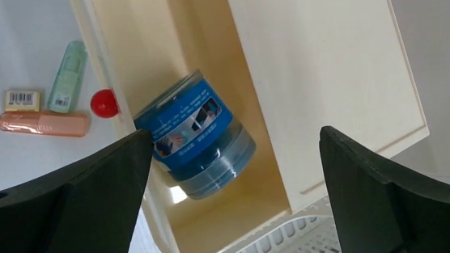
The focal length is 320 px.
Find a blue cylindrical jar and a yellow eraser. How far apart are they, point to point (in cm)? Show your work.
Blue cylindrical jar: at (205, 147), depth ≈ 19.9 cm
Yellow eraser: at (19, 99), depth ≈ 33.7 cm
Gap in the image plane ≈ 21.8 cm
Depth gap = 33.7 − 19.9 = 13.8 cm
Total distance = √(gap in the image plane² + depth gap²) = √(21.8² + 13.8²) = 25.8 cm
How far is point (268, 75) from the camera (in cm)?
22.3
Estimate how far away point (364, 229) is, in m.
0.09
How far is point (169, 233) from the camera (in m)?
0.18
